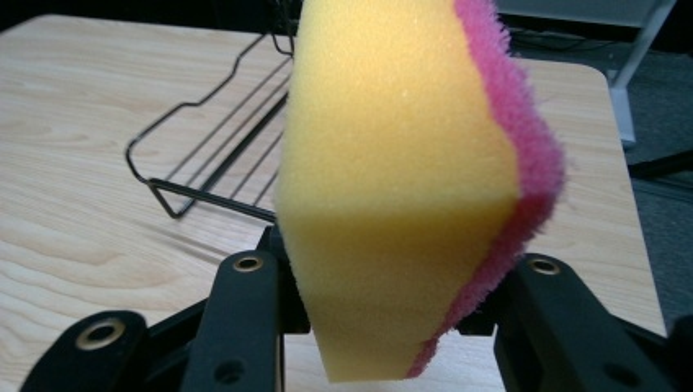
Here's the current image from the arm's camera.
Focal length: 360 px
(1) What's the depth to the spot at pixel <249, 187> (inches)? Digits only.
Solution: 10.9
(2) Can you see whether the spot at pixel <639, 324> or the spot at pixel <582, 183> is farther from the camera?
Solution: spot at pixel <582, 183>
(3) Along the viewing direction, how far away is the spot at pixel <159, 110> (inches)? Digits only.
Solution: 14.2
